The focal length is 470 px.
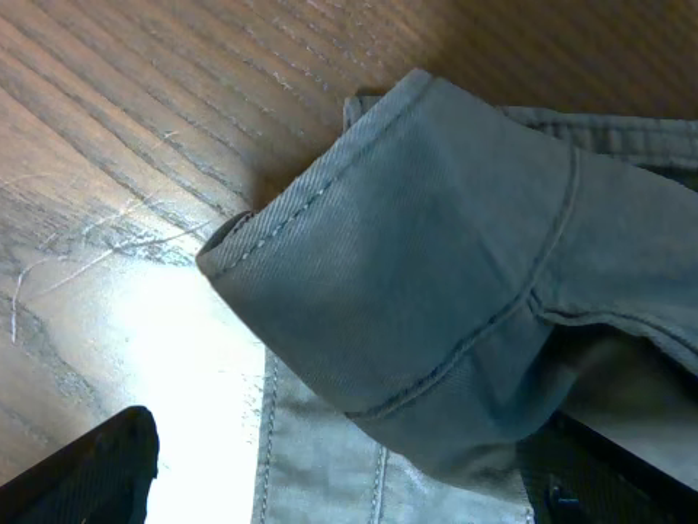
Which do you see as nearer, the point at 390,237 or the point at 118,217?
the point at 390,237

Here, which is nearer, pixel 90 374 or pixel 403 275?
pixel 403 275

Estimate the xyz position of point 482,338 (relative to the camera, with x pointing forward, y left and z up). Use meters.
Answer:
(0.111, -0.031, -0.018)

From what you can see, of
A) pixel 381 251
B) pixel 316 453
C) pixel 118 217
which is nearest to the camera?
pixel 381 251

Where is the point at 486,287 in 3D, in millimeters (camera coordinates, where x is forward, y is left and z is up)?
(111, -32, -6)

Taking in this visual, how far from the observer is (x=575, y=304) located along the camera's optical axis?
11.3cm

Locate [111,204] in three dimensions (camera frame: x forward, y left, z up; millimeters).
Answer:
(127, 65, 16)

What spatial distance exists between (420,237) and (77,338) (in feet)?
0.339

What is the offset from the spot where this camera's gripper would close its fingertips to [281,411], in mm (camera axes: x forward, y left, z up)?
(49, 18, -12)

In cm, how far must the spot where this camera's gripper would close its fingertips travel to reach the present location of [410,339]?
2.7

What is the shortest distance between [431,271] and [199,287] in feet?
0.218

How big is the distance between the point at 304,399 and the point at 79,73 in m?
0.109

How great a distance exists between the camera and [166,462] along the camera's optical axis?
0.147m

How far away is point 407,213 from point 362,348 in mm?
32

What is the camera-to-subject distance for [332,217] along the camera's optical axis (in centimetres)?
10.4

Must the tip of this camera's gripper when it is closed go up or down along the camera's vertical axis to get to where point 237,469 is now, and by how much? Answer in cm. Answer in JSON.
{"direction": "down", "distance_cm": 3.2}

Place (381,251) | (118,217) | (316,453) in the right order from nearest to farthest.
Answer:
(381,251)
(118,217)
(316,453)

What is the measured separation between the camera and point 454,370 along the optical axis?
10.9 centimetres

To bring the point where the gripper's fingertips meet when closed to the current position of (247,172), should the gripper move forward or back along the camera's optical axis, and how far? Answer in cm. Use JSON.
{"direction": "forward", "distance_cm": 3.2}

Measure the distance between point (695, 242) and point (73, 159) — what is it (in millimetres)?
161

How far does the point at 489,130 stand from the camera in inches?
4.38

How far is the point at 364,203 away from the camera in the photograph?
104mm

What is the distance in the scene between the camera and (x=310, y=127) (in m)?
0.125

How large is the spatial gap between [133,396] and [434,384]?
0.092 metres

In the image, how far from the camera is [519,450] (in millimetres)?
95

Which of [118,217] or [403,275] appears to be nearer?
[403,275]

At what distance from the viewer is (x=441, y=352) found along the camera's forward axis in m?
0.109
